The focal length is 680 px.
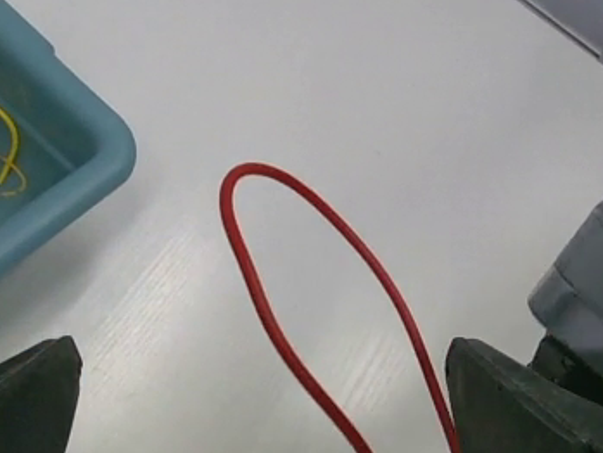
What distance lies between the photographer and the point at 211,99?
0.52 meters

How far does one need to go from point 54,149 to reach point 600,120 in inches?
20.79

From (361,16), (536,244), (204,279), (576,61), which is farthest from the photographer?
(576,61)

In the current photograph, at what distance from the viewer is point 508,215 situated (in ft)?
1.88

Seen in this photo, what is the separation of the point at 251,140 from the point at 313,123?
0.191ft

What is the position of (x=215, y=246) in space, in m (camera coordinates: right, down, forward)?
(-0.059, 0.014, 0.459)

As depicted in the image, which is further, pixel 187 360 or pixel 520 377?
pixel 187 360

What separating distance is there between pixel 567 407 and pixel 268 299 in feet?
1.19

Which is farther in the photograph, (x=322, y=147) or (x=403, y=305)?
(x=322, y=147)

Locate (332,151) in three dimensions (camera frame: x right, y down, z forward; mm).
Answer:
(24, -58, 535)

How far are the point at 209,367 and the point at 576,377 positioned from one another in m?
0.30

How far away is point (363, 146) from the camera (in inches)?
21.67

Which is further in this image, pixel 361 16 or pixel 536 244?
pixel 361 16

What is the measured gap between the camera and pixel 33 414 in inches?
4.78

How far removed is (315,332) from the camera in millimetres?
455

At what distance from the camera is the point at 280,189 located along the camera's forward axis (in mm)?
501

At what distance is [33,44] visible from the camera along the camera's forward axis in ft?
1.22

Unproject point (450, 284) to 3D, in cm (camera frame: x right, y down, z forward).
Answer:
(11.3, 4.5, 51.6)

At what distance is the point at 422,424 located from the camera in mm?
452

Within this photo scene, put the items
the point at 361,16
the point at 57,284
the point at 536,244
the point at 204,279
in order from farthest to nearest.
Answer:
the point at 361,16
the point at 536,244
the point at 204,279
the point at 57,284

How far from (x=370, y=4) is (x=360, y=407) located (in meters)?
0.38

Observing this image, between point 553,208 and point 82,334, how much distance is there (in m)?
0.41

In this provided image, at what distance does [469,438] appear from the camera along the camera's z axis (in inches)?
5.26
